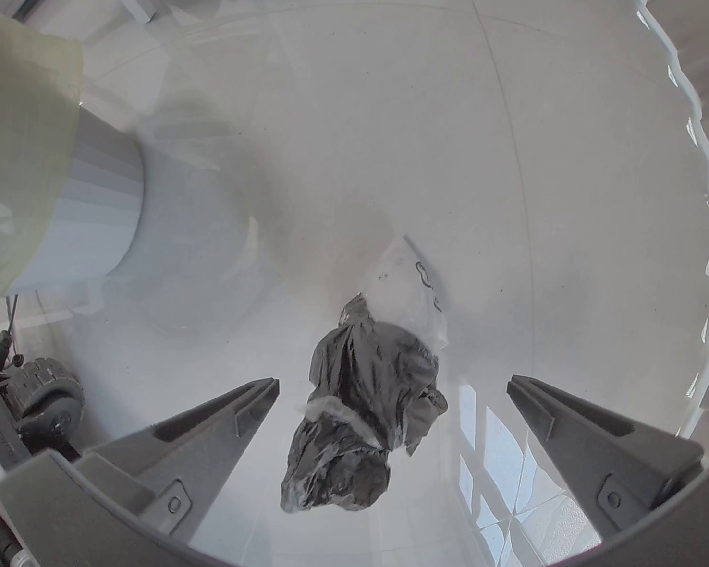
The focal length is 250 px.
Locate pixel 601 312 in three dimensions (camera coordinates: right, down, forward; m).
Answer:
(0.326, 0.048, 0.235)

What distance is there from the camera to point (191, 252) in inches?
9.56

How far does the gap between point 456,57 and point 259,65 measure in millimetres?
223

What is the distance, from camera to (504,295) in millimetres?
238

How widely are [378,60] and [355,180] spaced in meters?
0.141

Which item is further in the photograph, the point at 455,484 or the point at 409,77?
the point at 455,484

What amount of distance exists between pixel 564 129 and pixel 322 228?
0.318 m

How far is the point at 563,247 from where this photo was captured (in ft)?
0.739

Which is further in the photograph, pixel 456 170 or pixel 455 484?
pixel 455 484

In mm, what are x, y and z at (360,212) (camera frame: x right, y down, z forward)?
(4, -67, 230)

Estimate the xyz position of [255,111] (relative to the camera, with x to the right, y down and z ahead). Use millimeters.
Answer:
(-108, -173, 215)

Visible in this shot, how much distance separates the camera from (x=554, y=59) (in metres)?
0.184

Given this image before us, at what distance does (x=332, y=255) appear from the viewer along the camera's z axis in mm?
238

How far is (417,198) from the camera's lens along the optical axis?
0.742 feet

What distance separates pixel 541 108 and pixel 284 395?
0.449 m

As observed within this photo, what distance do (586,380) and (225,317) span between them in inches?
18.68

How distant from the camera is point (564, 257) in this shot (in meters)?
0.227

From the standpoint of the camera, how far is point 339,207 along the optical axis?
0.755 ft

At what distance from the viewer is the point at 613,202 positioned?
21.1 cm

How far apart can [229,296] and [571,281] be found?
391mm

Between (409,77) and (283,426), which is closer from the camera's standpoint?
(409,77)
